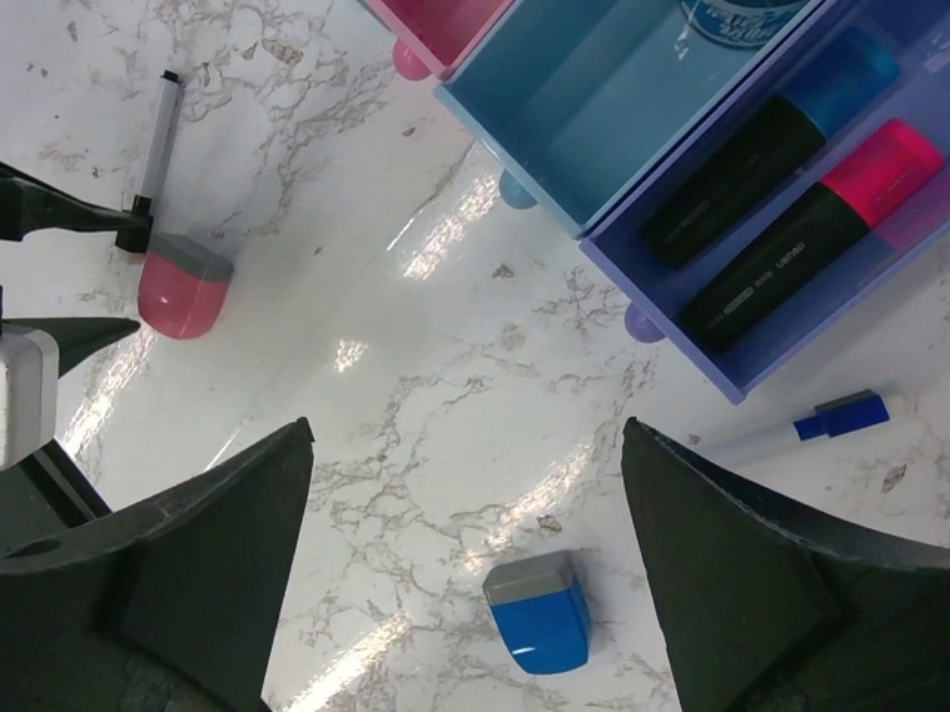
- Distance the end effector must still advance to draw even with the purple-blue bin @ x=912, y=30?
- approx. 6.2 inches
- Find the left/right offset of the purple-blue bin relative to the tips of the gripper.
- 6.7 inches to the right
